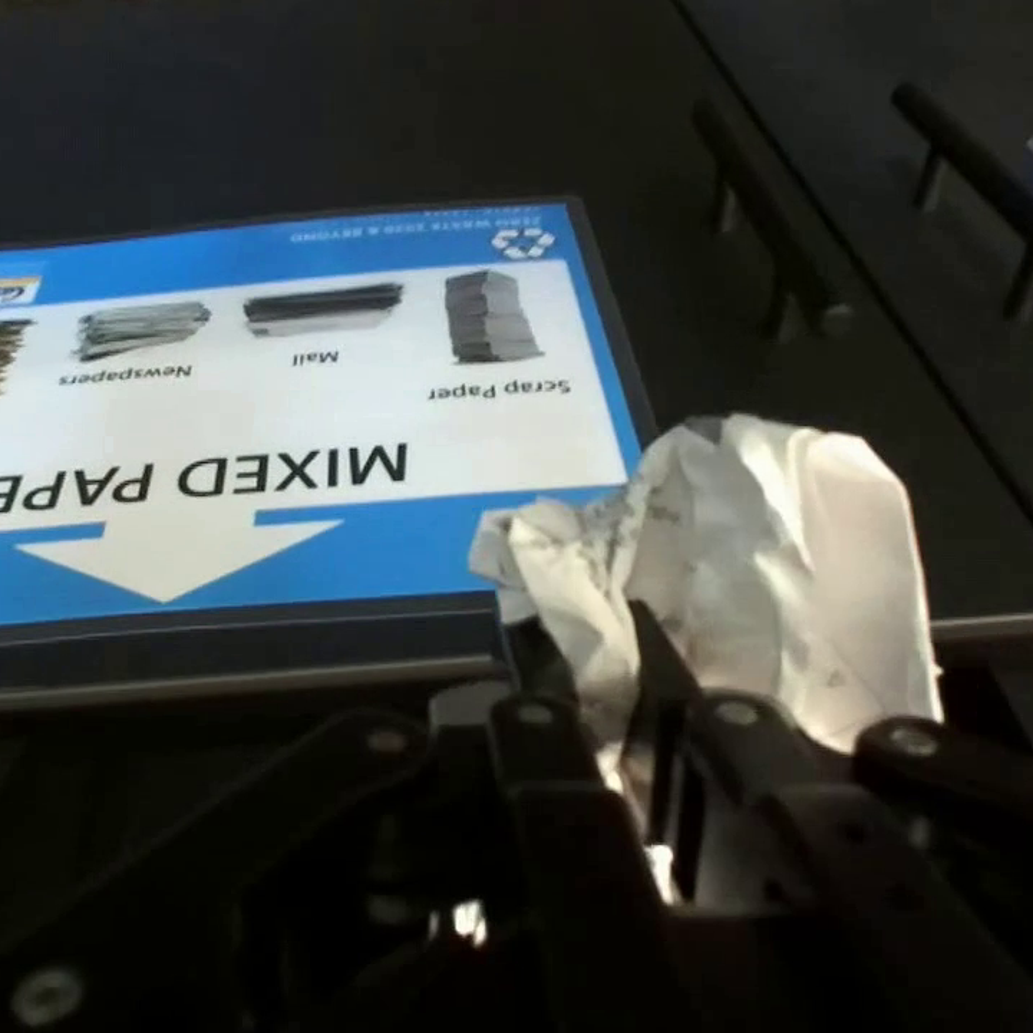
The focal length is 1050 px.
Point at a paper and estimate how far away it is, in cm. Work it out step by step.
Position in the image: (753, 535)
Opposite edges: (546, 630), (918, 559)
Span in pixels = sqrt((918 - 546)**2 + (630 - 559)**2) = 379 px
Real span ~ 5.7 cm
Depth = focal length * real span / span in pixels = 1050 * 5.7 / 379 = 15.8 cm
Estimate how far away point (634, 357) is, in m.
0.350
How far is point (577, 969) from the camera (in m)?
0.078
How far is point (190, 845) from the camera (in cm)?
10.1
